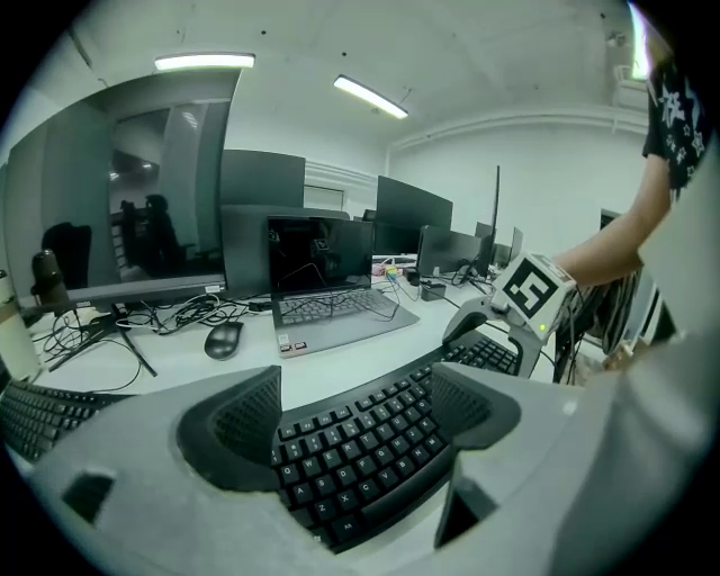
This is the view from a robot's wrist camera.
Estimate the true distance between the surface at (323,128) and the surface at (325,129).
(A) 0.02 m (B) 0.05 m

(B)

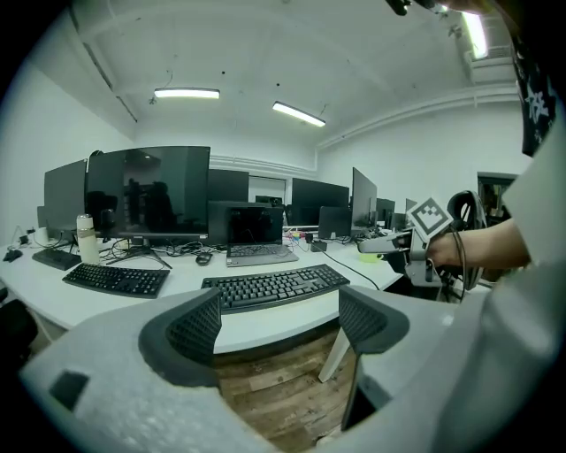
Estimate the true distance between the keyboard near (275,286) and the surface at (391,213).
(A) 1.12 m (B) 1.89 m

(B)

